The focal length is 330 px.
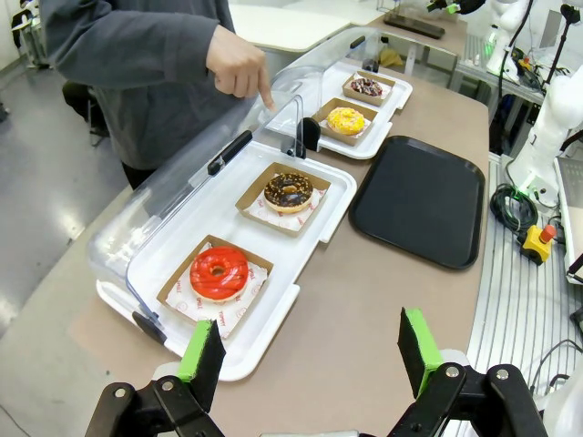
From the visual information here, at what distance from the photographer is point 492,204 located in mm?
833

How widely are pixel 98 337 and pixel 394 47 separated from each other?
303.2 cm

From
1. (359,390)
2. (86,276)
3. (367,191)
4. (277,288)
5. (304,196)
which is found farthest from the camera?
(86,276)

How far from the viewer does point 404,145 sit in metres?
0.770

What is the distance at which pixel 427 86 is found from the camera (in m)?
0.995

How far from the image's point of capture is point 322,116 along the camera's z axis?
80.7cm

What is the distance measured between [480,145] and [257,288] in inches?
28.75

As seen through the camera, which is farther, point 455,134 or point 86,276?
point 86,276

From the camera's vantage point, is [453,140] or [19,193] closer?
[453,140]

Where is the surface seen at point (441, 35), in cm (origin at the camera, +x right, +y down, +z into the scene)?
(83.5, -104.6, 150.2)

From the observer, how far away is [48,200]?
1.750 m

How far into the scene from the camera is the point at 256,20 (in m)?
1.408

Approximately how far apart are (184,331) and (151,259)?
0.166 meters

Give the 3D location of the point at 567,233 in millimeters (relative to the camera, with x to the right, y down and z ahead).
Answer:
(791, 29, 711)

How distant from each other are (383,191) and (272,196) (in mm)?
231

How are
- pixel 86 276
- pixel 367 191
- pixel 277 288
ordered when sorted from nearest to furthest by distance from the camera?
pixel 277 288 < pixel 367 191 < pixel 86 276

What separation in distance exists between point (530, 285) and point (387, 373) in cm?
51.4

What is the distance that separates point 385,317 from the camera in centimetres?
49.1

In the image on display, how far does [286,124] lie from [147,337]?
1.502ft

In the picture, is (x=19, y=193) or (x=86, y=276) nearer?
(x=86, y=276)

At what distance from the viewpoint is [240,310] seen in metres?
0.483

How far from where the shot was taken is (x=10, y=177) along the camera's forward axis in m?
1.903

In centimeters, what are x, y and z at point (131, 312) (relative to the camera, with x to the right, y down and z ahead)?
(-24.7, 13.8, 45.6)
